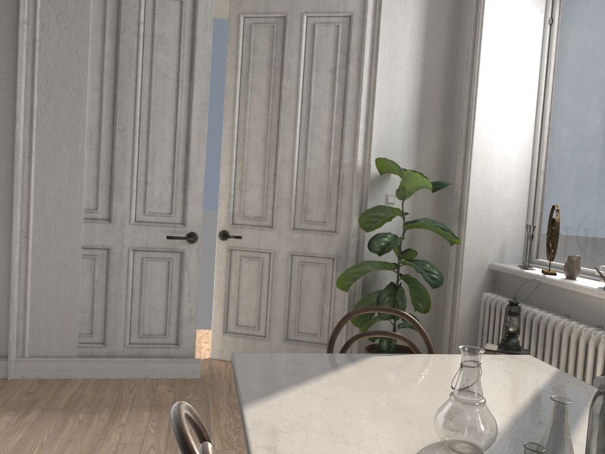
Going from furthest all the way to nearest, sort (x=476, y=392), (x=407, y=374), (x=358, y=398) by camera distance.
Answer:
(x=407, y=374)
(x=358, y=398)
(x=476, y=392)

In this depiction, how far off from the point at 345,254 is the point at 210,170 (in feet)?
136

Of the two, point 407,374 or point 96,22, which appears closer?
point 407,374

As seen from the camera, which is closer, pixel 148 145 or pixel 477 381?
pixel 477 381

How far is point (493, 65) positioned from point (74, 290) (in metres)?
3.23

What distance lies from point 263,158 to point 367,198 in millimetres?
856

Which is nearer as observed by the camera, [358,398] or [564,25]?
[358,398]

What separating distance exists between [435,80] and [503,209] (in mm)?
1082

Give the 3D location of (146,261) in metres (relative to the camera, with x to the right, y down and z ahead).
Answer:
(-1.09, 0.21, 3.64)

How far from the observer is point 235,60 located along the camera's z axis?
400cm

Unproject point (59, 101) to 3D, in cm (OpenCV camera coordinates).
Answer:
(-159, -85, 342)

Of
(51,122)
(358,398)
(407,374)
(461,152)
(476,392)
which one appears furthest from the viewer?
(461,152)

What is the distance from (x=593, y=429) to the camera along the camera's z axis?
89cm

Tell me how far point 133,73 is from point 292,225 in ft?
5.04

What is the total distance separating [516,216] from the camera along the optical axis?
3.70 metres

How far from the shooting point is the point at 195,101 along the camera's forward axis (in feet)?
11.8

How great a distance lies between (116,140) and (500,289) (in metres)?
2.82

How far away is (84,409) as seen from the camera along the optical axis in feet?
10.0

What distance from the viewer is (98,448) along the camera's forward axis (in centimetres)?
260

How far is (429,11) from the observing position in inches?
152

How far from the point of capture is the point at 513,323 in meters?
2.69

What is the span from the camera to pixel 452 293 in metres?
3.74

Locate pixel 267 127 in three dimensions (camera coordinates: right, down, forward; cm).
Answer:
(-27, -79, 399)
